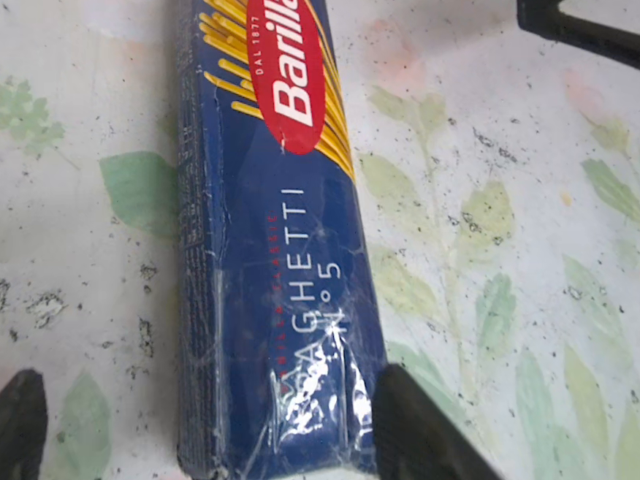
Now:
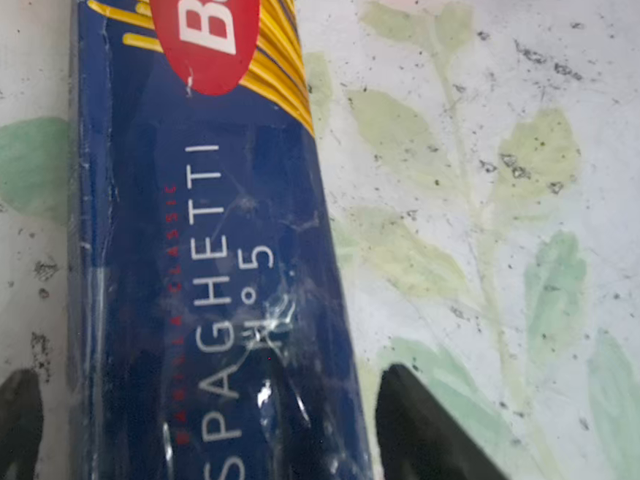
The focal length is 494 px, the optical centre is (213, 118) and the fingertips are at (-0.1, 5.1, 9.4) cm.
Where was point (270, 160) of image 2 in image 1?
[335, 204]
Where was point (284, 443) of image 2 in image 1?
[347, 397]
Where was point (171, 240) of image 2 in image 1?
[273, 254]
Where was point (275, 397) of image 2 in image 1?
[341, 365]
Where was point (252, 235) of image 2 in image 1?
[326, 255]
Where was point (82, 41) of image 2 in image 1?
[201, 103]
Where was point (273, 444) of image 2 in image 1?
[340, 397]
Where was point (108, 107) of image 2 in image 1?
[220, 154]
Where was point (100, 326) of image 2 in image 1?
[220, 310]
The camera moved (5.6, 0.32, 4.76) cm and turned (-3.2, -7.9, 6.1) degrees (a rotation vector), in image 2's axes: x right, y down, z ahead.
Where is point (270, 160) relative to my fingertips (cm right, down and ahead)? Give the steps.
In image 1: (335, 204)
Lens distortion: small
With the camera's turn undone = (335, 204) rotated by (3.2, 7.9, -6.1) degrees = (416, 161)
Shift in x = 416 - 270 = 146 px
Pixels from centre = 416 - 213 = 203 px
Depth = (focal length × move right - pixels from centre × move ahead) / shift = (494 × 5.6 - 203 × 4.76) / 146 = (2766.4 - 966.28) / 146 = 1800.12 / 146 = 12.3 cm
Right of the camera = (x - centre x) × depth / focal length = (270 - 213) × 12.3 / 494 = 1.4 cm
Down from the camera = (y - centre y) × depth / focal length = (160 - 118) × 12.3 / 494 = 1.0 cm
From the fingertips = (right, down, depth) - fingertips = (1.4, 1.0, 12.3) - (-0.1, 5.1, 9.4) = (1.5, -4.1, 2.9) cm
Between the fingers? no
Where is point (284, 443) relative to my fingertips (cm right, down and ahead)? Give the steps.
In image 1: (347, 397)
Lens distortion: small
With the camera's turn undone = (347, 397) rotated by (3.2, 7.9, -6.1) degrees = (447, 355)
Shift in x = 447 - 284 = 163 px
Pixels from centre = 447 - 213 = 234 px
Depth = (focal length × move right - pixels from centre × move ahead) / shift = (494 × 5.6 - 234 × 4.76) / 163 = (2766.4 - 1113.84) / 163 = 1652.56 / 163 = 10.1 cm
Right of the camera ≈ 1.5 cm
Down from the camera ≈ 6.2 cm
From the fingertips = (right, down, depth) - fingertips = (1.5, 6.2, 10.1) - (-0.1, 5.1, 9.4) = (1.6, 1.1, 0.7) cm
Between the fingers? maybe
